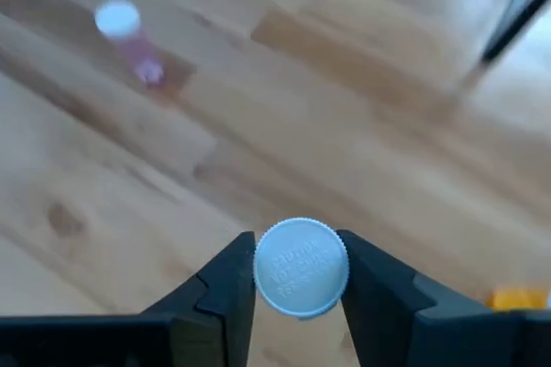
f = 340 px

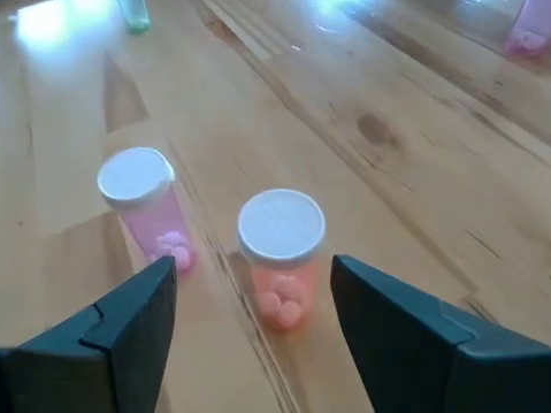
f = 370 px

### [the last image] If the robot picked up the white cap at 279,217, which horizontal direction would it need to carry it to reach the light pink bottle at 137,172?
left

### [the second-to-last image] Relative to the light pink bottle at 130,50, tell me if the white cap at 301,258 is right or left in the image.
right

